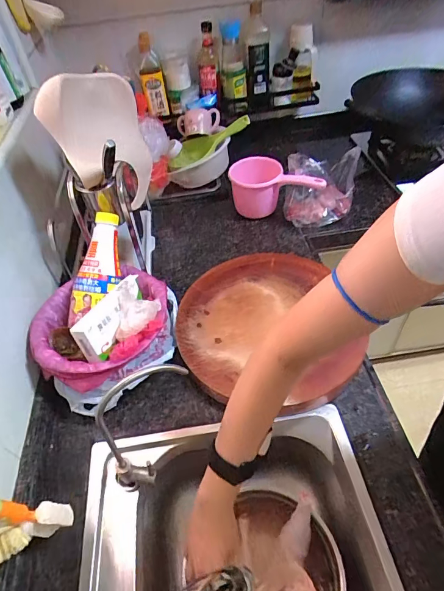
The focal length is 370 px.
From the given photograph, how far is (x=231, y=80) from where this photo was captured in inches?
44.00

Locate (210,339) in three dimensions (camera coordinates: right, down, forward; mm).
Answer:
(-23, 84, 707)

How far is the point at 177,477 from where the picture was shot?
70.3cm

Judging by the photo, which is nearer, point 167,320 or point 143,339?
point 143,339

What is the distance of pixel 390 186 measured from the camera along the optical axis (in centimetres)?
105.0

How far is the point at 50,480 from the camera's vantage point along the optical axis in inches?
23.47

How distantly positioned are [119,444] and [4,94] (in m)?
0.687

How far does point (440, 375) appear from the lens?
1481 mm

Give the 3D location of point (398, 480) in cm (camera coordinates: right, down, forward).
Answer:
(26.4, 27.7, 55.8)

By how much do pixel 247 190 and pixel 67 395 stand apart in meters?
0.609

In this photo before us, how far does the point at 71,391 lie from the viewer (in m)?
0.617

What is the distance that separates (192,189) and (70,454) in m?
0.779

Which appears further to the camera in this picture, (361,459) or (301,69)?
(301,69)

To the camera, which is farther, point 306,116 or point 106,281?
point 306,116

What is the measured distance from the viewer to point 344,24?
42.99 inches

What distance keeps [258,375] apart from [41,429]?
1.297 feet

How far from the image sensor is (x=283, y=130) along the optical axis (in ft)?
4.328

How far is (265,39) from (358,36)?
0.291 meters

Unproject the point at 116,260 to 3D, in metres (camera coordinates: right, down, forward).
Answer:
(-0.195, -0.065, 0.690)

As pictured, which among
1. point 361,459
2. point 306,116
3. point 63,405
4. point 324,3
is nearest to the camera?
point 361,459

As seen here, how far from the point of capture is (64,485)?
601 mm

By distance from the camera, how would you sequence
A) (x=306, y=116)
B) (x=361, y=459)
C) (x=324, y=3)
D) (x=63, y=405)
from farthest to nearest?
(x=306, y=116)
(x=324, y=3)
(x=63, y=405)
(x=361, y=459)

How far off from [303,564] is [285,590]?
4.4cm
